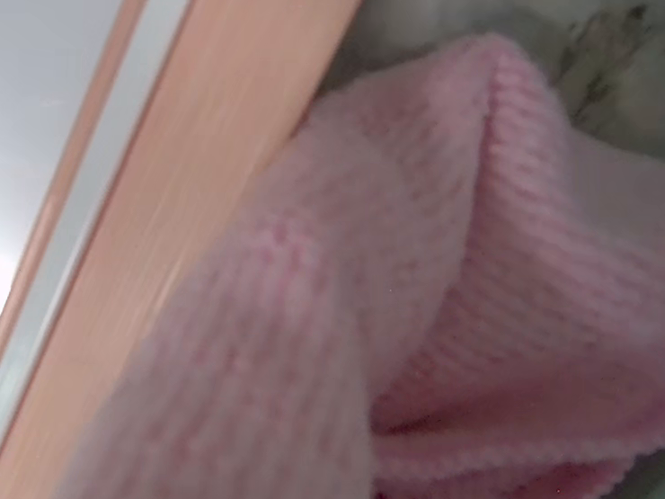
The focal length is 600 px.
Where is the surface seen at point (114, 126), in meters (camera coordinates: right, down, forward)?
(-0.029, -0.015, 0.075)

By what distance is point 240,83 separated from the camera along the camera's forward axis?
7.5cm

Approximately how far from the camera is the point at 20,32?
0.07m

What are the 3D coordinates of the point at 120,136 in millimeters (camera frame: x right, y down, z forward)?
(-28, -14, 75)

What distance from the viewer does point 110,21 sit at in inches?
2.88

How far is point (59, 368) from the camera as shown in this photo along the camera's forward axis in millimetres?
86

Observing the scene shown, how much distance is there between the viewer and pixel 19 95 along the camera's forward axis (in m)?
0.07

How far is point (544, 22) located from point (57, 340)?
0.08 m

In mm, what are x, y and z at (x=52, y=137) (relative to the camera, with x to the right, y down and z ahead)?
(-39, -14, 77)

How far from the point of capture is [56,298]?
0.08m

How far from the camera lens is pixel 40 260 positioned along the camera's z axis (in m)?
0.08

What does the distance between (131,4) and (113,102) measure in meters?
0.01

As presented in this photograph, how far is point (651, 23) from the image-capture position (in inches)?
3.83

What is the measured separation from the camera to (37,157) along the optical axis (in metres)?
0.08
